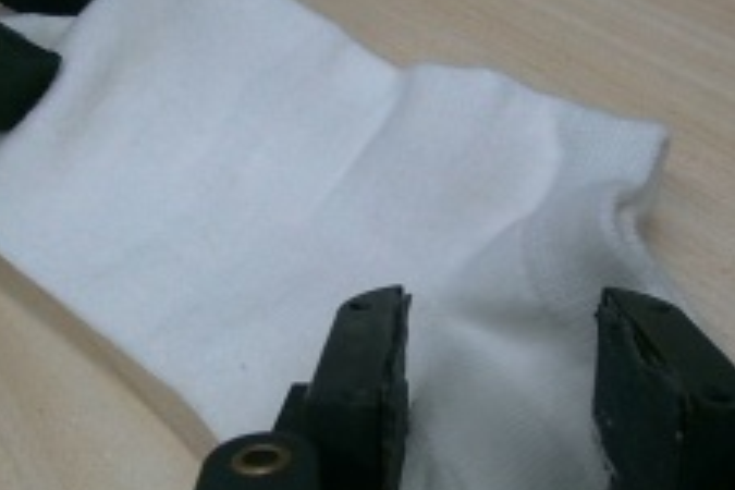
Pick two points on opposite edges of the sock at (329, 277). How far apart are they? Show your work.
Physical size ~ 7.8 cm
Opposite edges: (195, 410), (521, 89)
Size in pixels = sqrt((521 - 195)**2 + (410 - 89)**2) = 458 px
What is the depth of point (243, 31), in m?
0.158
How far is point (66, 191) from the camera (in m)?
0.143
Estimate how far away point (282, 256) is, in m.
0.126
